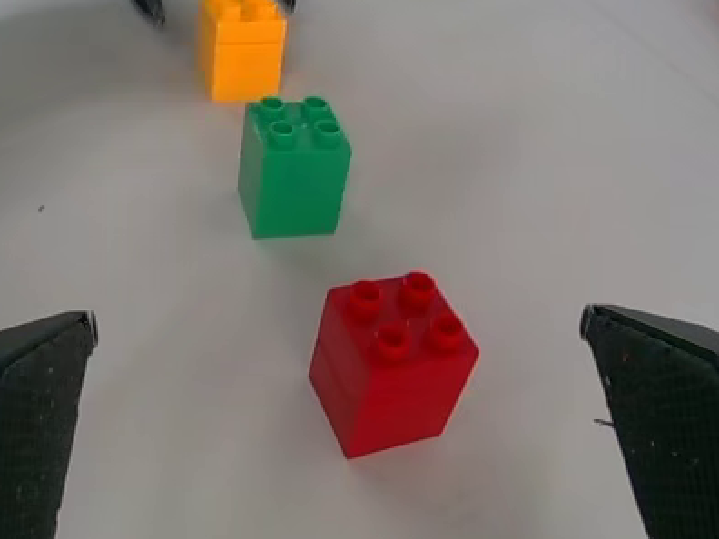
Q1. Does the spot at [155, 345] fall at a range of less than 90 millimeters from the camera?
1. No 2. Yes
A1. 1.

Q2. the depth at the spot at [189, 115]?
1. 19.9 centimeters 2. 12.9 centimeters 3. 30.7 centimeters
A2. 3.

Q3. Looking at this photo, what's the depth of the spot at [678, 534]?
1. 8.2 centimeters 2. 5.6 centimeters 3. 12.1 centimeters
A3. 1.

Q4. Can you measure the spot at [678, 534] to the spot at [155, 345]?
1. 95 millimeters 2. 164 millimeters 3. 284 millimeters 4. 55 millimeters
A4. 2.

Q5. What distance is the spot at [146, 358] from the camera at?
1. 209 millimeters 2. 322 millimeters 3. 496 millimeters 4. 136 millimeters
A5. 1.

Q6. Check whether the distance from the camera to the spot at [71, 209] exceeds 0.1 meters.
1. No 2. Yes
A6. 2.

